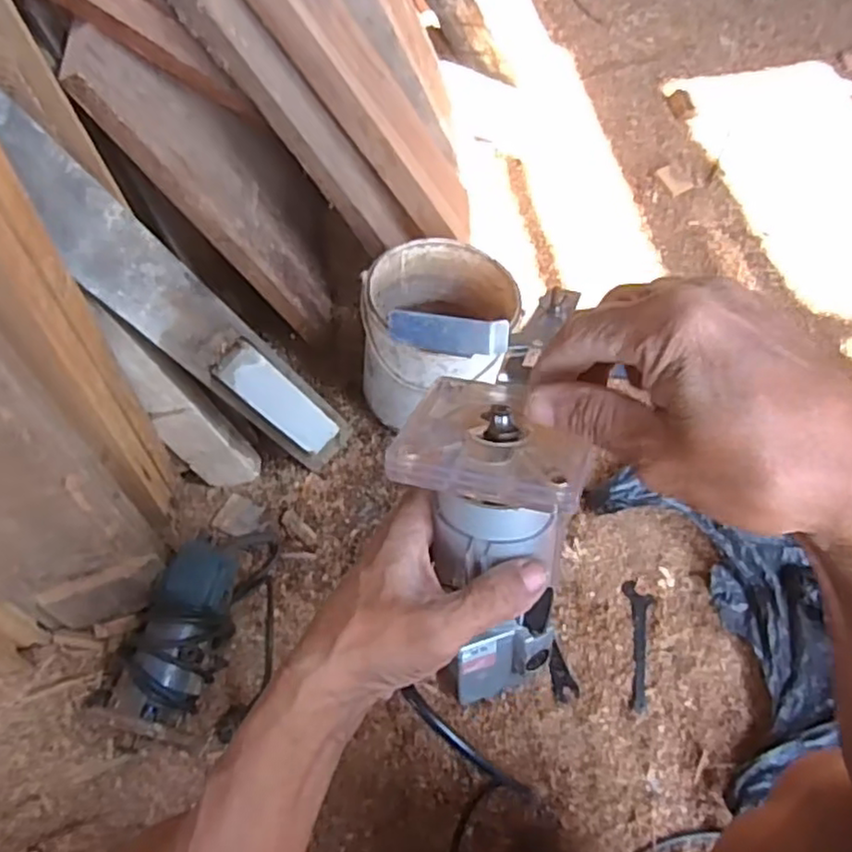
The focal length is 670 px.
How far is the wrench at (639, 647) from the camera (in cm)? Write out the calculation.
Opposite edges: (633, 580), (642, 713)
True size parallel to the image plane: about 15.5 cm
Size in the image = sqrt((642 - 633)^2 + (713 - 580)^2) = 133 px
Depth = focal length * true size / size in the image = 670 * 15.5 / 133 = 78.1 cm
